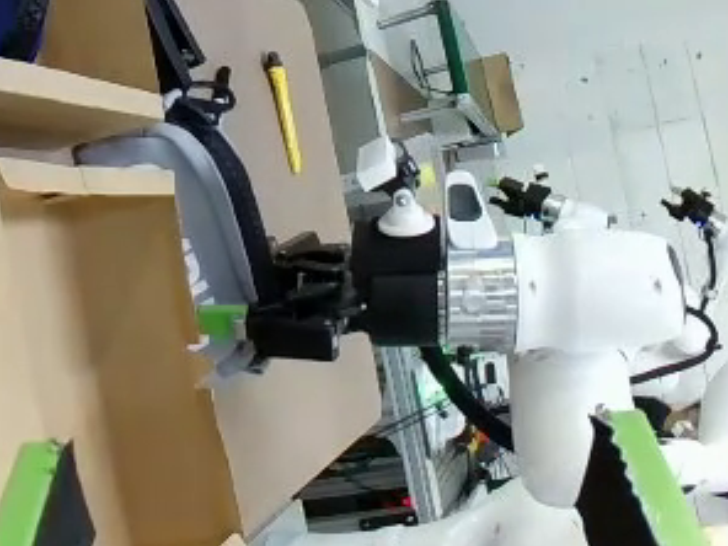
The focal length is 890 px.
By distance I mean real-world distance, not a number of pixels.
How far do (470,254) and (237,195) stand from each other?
0.173 m

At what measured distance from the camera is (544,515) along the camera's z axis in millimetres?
974

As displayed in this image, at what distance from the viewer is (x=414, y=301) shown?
62.1 centimetres

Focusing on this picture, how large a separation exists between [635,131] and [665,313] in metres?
3.986

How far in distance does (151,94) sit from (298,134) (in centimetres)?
57.2

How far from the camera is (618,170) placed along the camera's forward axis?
4.411 metres

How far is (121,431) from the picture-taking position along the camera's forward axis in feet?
1.845

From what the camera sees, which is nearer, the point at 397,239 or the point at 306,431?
the point at 397,239

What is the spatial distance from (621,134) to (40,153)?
4.178m

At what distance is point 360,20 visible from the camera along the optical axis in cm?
197.7

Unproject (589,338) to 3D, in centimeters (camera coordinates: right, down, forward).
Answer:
(16.0, 4.7, 62.2)

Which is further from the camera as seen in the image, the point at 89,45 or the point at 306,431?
the point at 306,431

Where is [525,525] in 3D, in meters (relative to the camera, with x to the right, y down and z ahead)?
(0.185, 0.287, 0.980)

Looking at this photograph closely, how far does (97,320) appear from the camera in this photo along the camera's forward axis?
56.4 centimetres

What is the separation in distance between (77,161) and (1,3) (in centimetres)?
20.9

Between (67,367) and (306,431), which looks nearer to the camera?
(67,367)

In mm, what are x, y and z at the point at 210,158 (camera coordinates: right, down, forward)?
(-110, -82, 631)

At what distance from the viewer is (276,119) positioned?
1012 millimetres

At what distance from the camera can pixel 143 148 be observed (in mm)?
609

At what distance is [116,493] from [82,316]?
119 mm

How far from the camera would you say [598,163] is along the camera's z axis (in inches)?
174.43
